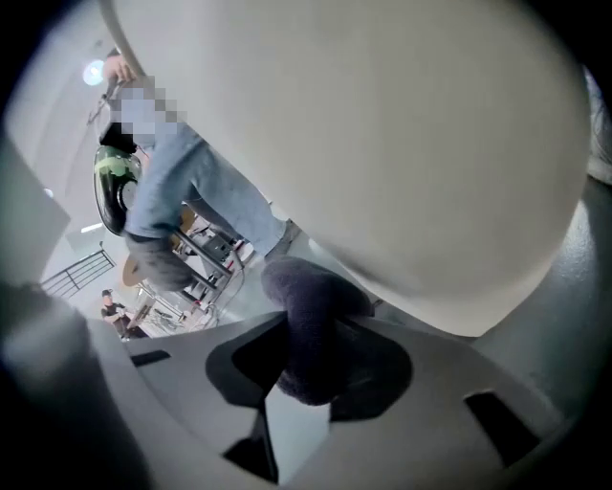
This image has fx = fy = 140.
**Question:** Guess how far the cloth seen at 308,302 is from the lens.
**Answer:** About 95 millimetres.

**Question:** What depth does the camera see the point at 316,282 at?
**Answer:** About 102 millimetres.

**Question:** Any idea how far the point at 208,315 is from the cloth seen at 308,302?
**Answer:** About 1064 millimetres.

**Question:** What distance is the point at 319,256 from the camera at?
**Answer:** About 412 millimetres.

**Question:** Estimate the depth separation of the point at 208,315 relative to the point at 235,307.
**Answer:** About 191 millimetres.

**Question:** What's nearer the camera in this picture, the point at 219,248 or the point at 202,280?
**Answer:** The point at 202,280.

